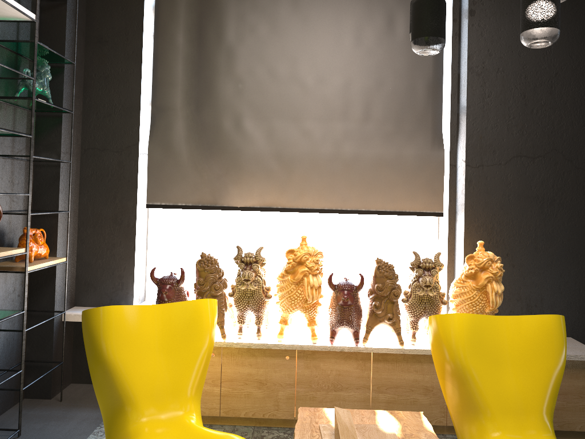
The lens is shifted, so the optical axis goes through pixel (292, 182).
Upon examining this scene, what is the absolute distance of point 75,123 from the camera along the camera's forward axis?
12.0 feet

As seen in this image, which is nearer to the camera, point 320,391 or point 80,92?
point 320,391

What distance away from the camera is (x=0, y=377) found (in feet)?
10.3

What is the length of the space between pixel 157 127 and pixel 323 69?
130 centimetres

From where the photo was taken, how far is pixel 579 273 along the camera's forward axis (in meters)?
3.41

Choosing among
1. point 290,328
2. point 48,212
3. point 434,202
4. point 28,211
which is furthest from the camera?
point 434,202

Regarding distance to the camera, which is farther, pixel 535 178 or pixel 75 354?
pixel 75 354

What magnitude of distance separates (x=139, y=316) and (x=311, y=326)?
3.59ft

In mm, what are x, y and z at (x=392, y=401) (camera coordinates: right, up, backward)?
(600, -1315, -3039)

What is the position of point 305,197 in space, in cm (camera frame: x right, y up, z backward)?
(9, -11, -370)

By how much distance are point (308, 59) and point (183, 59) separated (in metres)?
0.93

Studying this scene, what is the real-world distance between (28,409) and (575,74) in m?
4.25

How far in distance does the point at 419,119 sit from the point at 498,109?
540 mm

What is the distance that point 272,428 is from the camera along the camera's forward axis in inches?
121

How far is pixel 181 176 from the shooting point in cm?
372

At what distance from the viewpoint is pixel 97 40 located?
3.78 m

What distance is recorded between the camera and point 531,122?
345 cm

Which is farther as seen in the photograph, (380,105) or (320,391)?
(380,105)

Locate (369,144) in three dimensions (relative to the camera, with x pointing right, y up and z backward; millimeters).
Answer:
(566, 277, -3693)

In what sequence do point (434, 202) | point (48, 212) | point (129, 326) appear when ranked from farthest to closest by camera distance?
point (434, 202), point (48, 212), point (129, 326)

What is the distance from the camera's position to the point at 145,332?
7.86 feet

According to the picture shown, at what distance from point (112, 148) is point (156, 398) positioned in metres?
2.03

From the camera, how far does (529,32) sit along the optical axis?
2068cm
